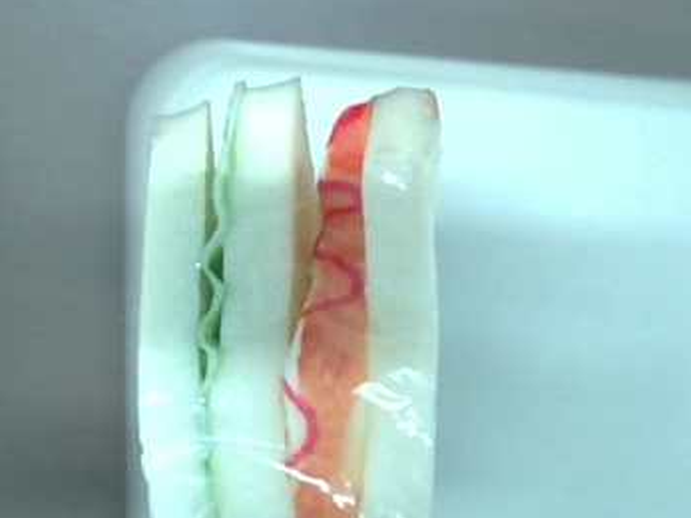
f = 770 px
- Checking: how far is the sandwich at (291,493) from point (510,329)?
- Approximately 0.206 metres
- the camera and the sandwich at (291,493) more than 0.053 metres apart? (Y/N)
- Y
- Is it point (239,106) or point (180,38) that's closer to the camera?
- Point (239,106)
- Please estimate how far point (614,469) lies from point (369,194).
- Approximately 0.244 metres
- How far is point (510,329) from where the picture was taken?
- Approximately 0.300 metres
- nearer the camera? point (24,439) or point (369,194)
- Point (369,194)
